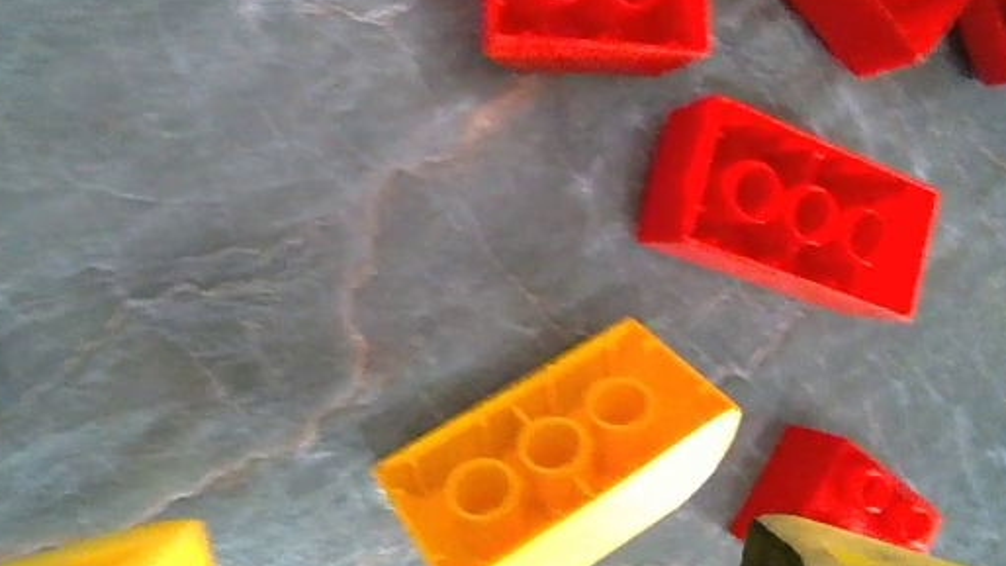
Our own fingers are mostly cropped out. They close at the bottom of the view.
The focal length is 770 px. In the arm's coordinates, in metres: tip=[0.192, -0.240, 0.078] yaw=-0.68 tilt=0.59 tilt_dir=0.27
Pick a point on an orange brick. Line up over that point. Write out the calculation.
Orange brick: at (560, 469)
Going straight down, the gripper lands at: (356, 451)
Offset right in the picture ≈ 0.033 m
Offset up in the picture ≈ -0.001 m
Picture right, in the arm's axes = (cos(yaw), sin(yaw)) = (cos(-0.68), sin(-0.68)) = (0.778, -0.629)
Picture up, in the arm's axes = (-sin(yaw), cos(yaw)) = (0.629, 0.778)
Move = offset right * picture right + offset up * picture up = 0.033 * (0.778, -0.629) + (-0.001) * (0.629, 0.778) = (0.025, -0.022) m
Goal = tip + move = (0.192, -0.240) + (0.025, -0.022) = (0.217, -0.262) m
Distance to move = sqrt(0.025^2 + (-0.022)^2) = 0.033 m
Lined up before moving (within 0.02 m)? 0.033 >= 0.02, so no
